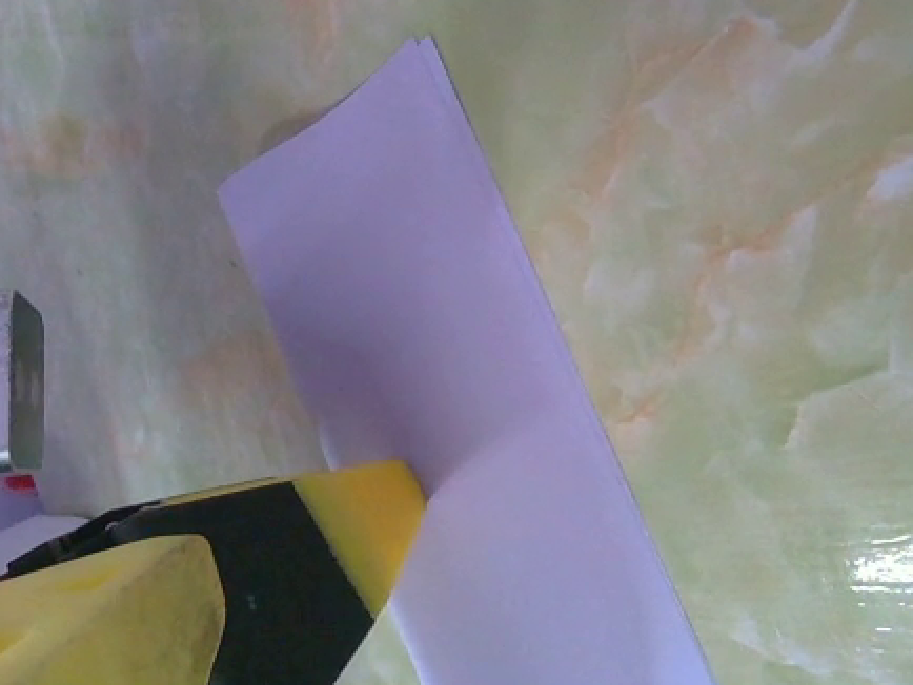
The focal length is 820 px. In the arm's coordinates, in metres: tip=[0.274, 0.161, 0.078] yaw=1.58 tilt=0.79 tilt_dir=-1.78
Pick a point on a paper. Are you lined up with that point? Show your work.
Paper: at (539, 610)
Going straight down, the gripper lands at: (845, 376)
Gap right in the picture ≈ -0.077 m
Gap up in the picture ≈ -0.090 m
Picture right, in the arm's axes = (cos(yaw), sin(yaw)) = (cos(1.58), sin(1.58)) = (-0.009, 1.000)
Picture up, in the arm's axes = (-sin(yaw), cos(yaw)) = (-1.000, -0.009)
Move = gap right · picture right + gap up · picture up = -0.077 · (-0.009, 1.000) + (-0.090) · (-1.000, -0.009) = (0.091, -0.076) m
New position = tip + move = (0.274, 0.161) + (0.091, -0.076) = (0.365, 0.085) m
Distance to move = √(0.091² + (-0.076)²) = 0.119 m
Lined up (within 0.02 m)? 0.119 ≥ 0.02, so no
